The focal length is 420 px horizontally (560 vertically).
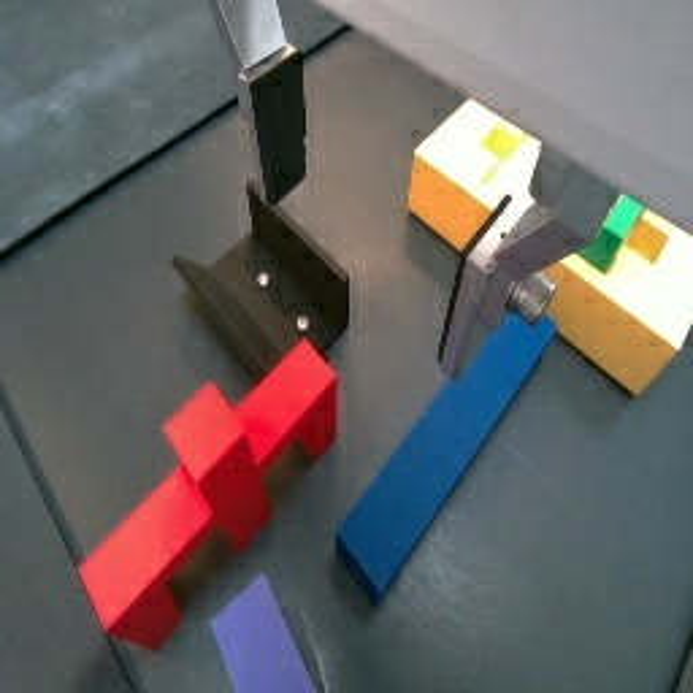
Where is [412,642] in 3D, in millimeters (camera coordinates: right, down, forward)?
(45, 137, 257)

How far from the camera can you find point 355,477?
0.991ft

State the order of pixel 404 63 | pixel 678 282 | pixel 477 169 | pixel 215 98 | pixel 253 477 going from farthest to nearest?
pixel 404 63
pixel 215 98
pixel 477 169
pixel 678 282
pixel 253 477

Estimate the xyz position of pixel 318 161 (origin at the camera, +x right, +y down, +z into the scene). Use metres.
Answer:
(-0.022, -0.148, 0.450)

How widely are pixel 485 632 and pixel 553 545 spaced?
6.6cm

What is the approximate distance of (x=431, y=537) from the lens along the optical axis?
0.932ft

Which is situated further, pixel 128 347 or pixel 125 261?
pixel 125 261

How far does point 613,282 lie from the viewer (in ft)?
1.01

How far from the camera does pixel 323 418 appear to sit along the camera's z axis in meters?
0.28

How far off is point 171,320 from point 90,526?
0.442 feet

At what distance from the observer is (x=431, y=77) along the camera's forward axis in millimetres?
518

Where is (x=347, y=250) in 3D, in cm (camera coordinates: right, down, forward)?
(0.8, -6.7, 39.5)

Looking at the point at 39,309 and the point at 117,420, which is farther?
the point at 39,309

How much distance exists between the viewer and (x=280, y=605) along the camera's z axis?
26.7 cm

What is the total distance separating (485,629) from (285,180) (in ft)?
0.77

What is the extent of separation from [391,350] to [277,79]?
0.769 feet

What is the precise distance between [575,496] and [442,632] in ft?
0.40

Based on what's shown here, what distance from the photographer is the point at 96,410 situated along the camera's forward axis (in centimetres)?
32.5

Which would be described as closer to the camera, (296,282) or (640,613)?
(640,613)

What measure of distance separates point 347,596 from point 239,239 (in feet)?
0.84

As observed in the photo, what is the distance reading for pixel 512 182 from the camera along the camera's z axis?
1.201 ft

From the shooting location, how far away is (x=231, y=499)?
0.23 metres

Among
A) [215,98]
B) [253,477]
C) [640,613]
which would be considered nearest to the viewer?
[253,477]
